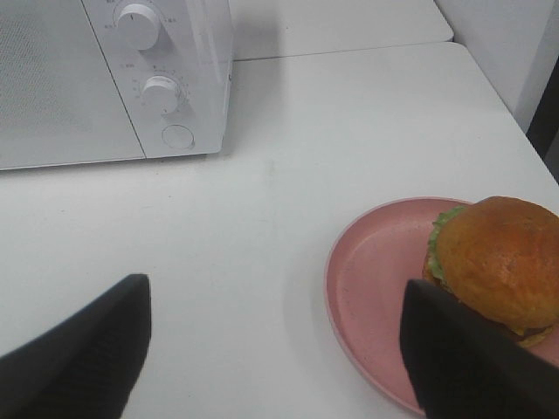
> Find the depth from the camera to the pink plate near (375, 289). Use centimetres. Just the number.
38.9
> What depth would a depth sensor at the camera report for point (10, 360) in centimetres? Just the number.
7.3
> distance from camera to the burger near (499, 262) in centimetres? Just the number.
28.5
